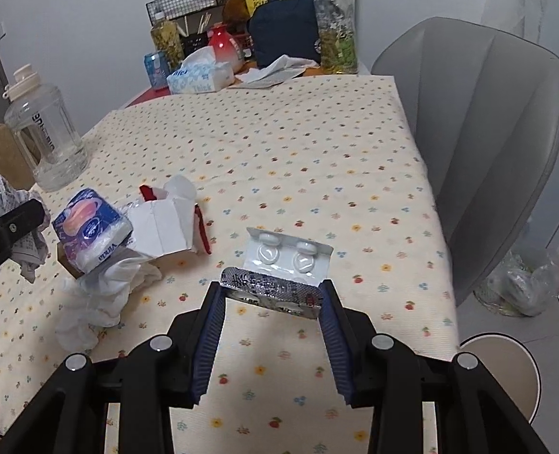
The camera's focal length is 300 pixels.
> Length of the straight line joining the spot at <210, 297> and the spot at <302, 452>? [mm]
Roughly 122 millimeters in a straight line.
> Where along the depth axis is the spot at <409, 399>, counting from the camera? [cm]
That's 5.5 centimeters.
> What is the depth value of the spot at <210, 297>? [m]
I'd say 0.106 meters.
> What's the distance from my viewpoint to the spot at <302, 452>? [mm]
It's about 139 millimeters away.
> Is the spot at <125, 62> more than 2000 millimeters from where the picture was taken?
No.
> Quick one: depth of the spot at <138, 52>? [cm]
I'd estimate 95.3 centimeters.
